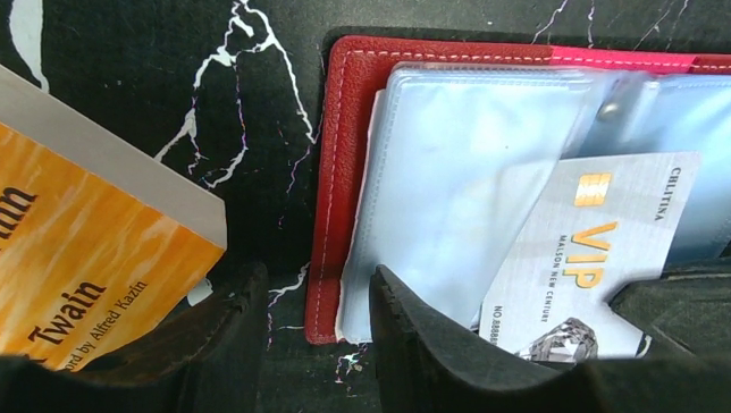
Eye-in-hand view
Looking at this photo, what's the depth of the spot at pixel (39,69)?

10.4 centimetres.

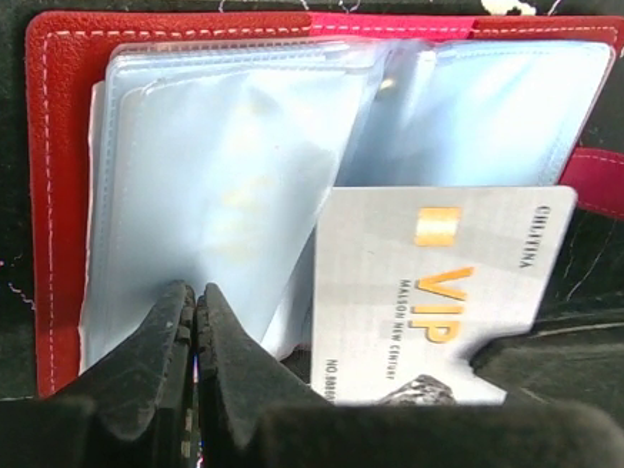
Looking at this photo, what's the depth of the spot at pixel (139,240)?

13.3 centimetres.

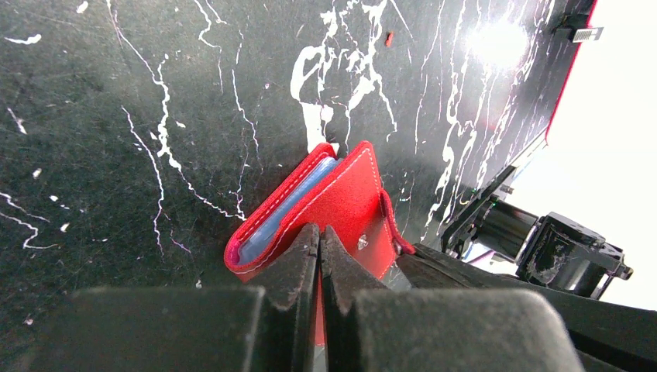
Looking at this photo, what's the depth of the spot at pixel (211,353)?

3.0 centimetres.

